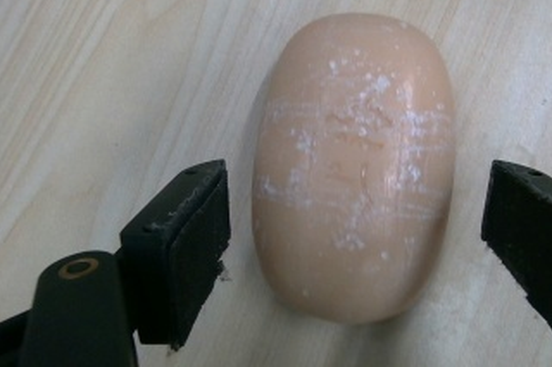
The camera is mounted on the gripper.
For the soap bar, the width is 0.055 metres.
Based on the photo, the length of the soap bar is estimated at 0.089 metres.
